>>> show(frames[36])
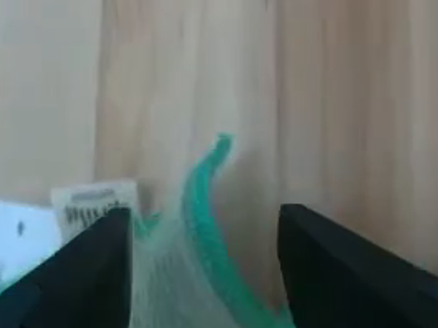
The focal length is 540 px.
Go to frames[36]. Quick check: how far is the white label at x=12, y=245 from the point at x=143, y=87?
Looks like 0.064 metres.
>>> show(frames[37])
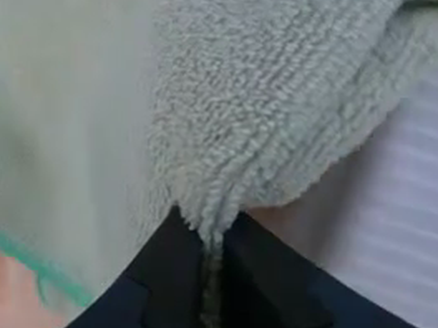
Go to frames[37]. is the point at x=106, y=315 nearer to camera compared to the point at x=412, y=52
yes
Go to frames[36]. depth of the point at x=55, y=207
Looks like 0.160 metres.
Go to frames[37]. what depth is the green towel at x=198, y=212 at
0.097 metres, roughly.
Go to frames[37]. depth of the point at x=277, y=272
Looks like 0.077 metres.
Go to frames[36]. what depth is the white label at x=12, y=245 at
0.161 metres.
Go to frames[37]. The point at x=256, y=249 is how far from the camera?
It's about 0.085 metres away.
